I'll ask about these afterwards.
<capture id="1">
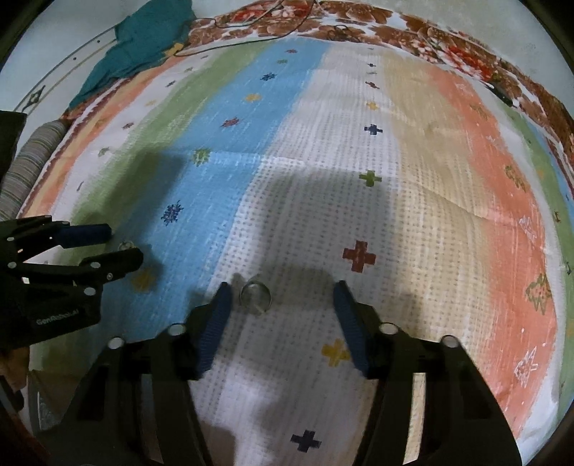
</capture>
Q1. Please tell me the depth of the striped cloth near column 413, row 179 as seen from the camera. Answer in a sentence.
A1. The z-distance from the camera to the striped cloth near column 413, row 179 is 0.145 m.

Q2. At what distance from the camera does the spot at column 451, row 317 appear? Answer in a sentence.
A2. The estimated depth of the spot at column 451, row 317 from the camera is 0.102 m.

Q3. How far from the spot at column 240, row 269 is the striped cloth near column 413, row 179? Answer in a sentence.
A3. The spot at column 240, row 269 lies at a distance from the striped cloth near column 413, row 179 of about 0.140 m.

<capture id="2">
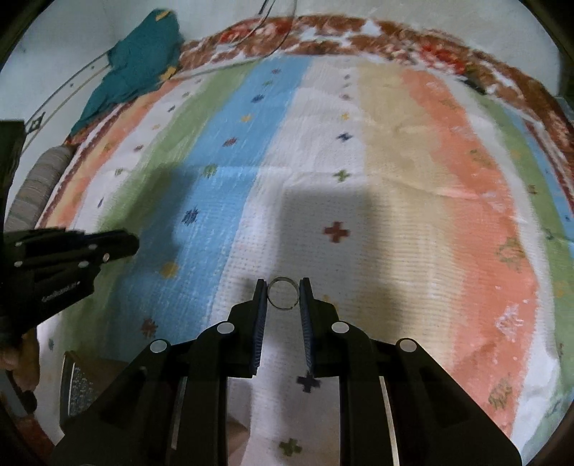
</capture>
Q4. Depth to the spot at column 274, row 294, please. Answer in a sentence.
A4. In camera coordinates, the spot at column 274, row 294 has a depth of 0.158 m.

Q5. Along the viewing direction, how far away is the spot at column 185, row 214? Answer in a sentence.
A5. The estimated depth of the spot at column 185, row 214 from the camera is 0.209 m.

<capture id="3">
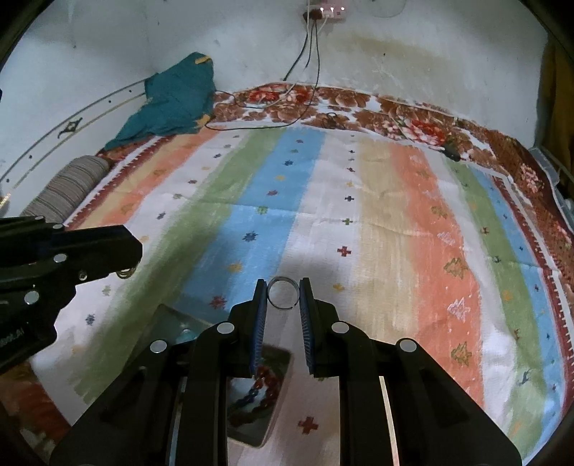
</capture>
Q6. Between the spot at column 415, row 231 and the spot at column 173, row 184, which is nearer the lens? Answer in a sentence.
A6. Between the spot at column 173, row 184 and the spot at column 415, row 231, the one closer to the camera is the spot at column 415, row 231.

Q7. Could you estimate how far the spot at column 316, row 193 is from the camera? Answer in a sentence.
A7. The picture puts the spot at column 316, row 193 at a depth of 0.400 m.

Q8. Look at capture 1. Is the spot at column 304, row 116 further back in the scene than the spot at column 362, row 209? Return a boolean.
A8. True

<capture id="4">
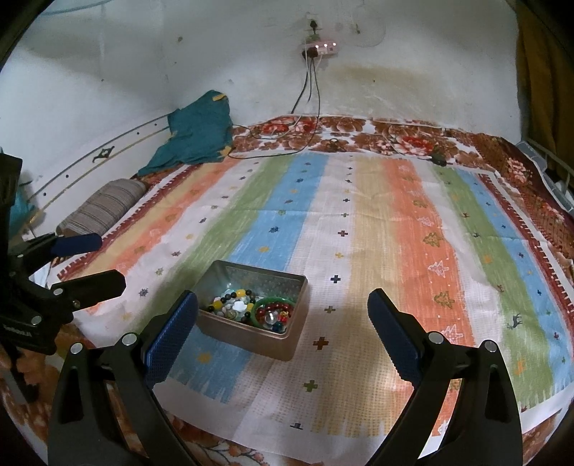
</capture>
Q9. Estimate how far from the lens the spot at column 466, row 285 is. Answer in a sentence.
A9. The estimated depth of the spot at column 466, row 285 from the camera is 0.277 m.

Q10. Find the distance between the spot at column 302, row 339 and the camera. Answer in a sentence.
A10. The depth of the spot at column 302, row 339 is 0.261 m.

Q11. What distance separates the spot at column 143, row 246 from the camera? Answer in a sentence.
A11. Measured from the camera, the spot at column 143, row 246 is 0.464 m away.

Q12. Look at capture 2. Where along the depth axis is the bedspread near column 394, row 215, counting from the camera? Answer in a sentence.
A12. The bedspread near column 394, row 215 has a depth from the camera of 0.172 m.

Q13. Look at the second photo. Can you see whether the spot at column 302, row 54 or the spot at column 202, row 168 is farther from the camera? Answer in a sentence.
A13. Of the pair the spot at column 302, row 54 and the spot at column 202, row 168, the one farther out is the spot at column 302, row 54.

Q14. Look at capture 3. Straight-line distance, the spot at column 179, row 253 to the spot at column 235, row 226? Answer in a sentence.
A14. The spot at column 179, row 253 and the spot at column 235, row 226 sit about 0.101 m from each other.

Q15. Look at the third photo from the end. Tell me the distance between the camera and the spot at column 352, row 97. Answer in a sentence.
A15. The distance from the camera to the spot at column 352, row 97 is 0.277 m.

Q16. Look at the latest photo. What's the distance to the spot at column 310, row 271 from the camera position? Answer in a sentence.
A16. From the lens, the spot at column 310, row 271 is about 0.359 m away.

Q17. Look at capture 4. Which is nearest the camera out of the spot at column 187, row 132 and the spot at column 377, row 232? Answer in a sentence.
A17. Of the two, the spot at column 187, row 132 and the spot at column 377, row 232, the one nearest the camera is the spot at column 377, row 232.

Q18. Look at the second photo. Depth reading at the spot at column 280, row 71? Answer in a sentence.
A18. From the lens, the spot at column 280, row 71 is about 0.358 m away.

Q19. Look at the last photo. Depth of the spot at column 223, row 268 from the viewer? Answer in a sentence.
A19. The spot at column 223, row 268 is at a depth of 0.315 m.

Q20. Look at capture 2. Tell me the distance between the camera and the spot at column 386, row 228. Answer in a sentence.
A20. The spot at column 386, row 228 appears at a camera distance of 0.168 m.

